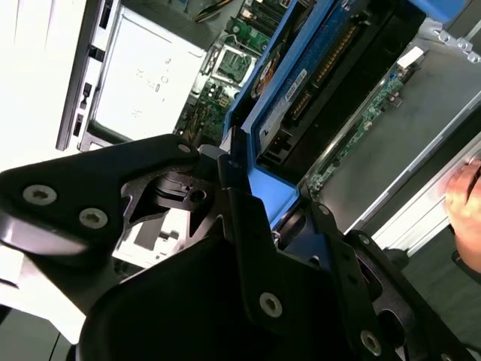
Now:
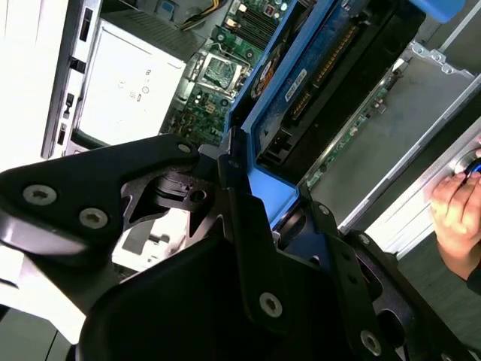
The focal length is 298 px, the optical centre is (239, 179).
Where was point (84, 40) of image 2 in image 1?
[104, 27]
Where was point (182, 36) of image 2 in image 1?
[197, 27]
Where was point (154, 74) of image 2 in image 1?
[174, 63]
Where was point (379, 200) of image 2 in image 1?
[400, 193]
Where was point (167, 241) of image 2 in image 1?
[176, 237]
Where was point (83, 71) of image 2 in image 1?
[101, 59]
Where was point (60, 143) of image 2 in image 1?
[76, 134]
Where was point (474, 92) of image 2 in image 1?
out of view
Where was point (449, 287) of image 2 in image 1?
[452, 286]
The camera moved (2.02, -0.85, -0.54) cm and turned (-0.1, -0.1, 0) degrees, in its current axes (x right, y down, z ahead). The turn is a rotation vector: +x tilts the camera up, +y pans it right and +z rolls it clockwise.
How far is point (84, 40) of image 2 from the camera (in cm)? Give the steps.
Same point in image 1: (104, 27)
Lens distortion: small
Without the rotation = (104, 27) rotated by (0.1, 0.1, 0) degrees = (105, 26)
Shift in x = 105 − 84 = 21 px
Pixels from centre = 105 − 239 = -134 px
Depth = (focal length × move right − pixels from centre × move ahead) ÷ shift = (298 × 2.02 − (-134) × (-0.54)) ÷ 21 = (601.96 − 72.36) ÷ 21 = 529.6 ÷ 21 = 25.2 cm
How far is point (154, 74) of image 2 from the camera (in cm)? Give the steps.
Same point in image 1: (174, 63)
Lens distortion: small
Without the rotation = (174, 63) rotated by (0.1, 0.1, 0) degrees = (175, 62)
Shift in x = 175 − 154 = 21 px
Pixels from centre = 175 − 239 = -64 px
Depth = (focal length × move right − pixels from centre × move ahead) ÷ shift = (298 × 2.02 − (-64) × (-0.54)) ÷ 21 = (601.96 − 34.56) ÷ 21 = 567.4 ÷ 21 = 27.0 cm
